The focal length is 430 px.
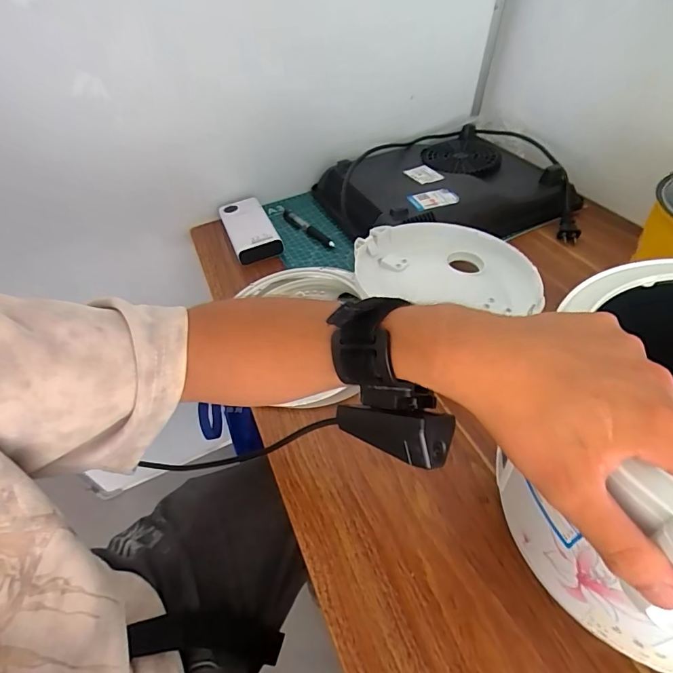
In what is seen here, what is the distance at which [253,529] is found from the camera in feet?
1.738

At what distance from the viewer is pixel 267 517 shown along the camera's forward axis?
1.766ft

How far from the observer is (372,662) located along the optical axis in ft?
0.935

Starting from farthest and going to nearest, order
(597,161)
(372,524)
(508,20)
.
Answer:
(597,161), (508,20), (372,524)

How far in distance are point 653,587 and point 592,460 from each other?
5.4 centimetres

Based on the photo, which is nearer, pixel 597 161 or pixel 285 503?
pixel 285 503

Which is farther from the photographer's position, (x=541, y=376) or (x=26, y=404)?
(x=26, y=404)

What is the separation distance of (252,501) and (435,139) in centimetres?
67.7

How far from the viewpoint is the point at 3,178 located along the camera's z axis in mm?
1343

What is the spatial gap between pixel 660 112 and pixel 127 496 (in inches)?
58.97

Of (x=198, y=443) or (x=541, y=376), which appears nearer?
(x=541, y=376)

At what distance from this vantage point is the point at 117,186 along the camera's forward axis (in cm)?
131.0

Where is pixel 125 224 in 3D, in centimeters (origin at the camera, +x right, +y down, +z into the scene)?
(-66.0, -35.1, 134.2)

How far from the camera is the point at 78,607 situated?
0.277m

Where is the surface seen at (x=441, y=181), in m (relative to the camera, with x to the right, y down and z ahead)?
(0.156, -0.231, 0.640)

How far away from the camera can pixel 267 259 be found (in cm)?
63.6

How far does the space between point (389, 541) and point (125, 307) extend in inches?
10.53

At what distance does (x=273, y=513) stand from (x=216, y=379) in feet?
1.031

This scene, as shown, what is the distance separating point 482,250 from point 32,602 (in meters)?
0.523

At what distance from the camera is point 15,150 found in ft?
4.347

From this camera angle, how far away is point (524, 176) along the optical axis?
650mm

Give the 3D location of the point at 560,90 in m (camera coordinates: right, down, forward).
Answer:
(0.400, -0.439, 0.766)

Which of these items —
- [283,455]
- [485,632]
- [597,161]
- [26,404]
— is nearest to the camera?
[26,404]
